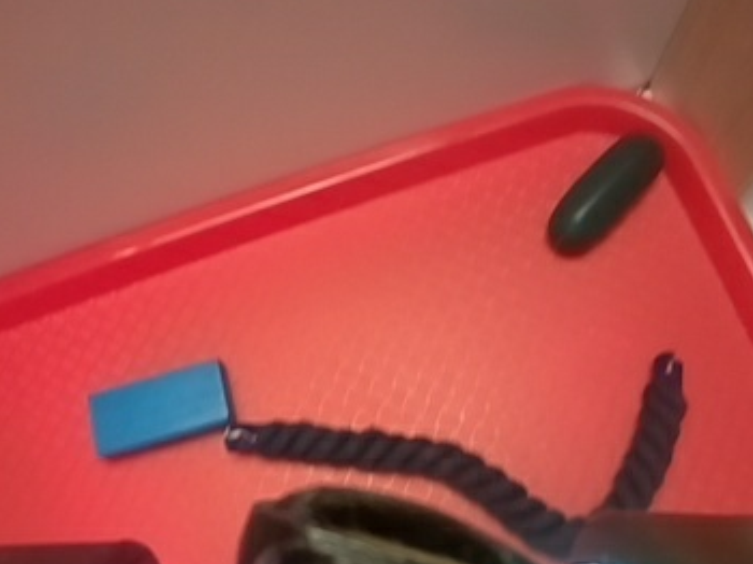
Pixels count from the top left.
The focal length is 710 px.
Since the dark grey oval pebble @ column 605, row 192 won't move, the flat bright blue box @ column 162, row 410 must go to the right in the image to meet it.
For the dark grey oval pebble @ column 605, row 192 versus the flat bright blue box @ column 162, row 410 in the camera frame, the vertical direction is up.
